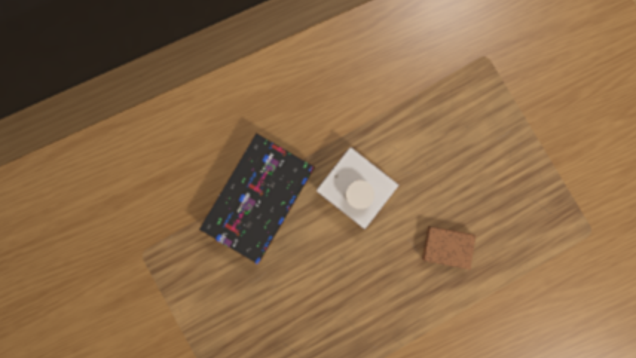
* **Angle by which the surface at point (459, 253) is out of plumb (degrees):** 90
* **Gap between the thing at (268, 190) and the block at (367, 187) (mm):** 16
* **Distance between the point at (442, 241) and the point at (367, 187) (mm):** 112
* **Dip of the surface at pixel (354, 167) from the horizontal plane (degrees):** 0
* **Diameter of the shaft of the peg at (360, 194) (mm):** 31
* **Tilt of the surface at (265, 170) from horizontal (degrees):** 0
